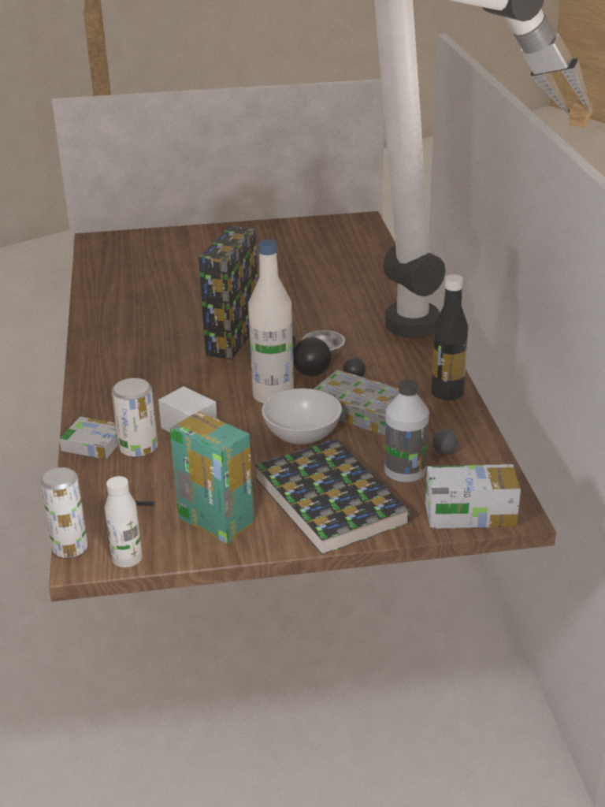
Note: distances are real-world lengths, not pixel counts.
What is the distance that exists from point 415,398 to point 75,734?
103.4cm

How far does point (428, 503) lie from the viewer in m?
1.70

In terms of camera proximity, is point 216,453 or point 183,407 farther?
point 183,407

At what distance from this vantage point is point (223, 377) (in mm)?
2092

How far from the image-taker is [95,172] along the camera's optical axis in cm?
263.7

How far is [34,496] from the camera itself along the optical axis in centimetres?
289.4

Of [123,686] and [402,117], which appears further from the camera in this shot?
[123,686]

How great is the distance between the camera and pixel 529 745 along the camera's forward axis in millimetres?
2157

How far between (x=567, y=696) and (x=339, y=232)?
1.21 meters

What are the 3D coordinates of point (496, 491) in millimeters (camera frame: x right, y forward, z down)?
(292, 1653, 132)

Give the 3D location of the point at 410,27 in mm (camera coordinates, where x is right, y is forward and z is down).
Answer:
(185, 1890, -647)

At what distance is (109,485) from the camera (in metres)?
1.57

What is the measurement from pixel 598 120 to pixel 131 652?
13.495 feet

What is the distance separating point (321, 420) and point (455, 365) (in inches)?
10.35

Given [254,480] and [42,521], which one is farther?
[42,521]

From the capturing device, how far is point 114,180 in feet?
8.70

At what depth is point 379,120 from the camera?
105.27 inches
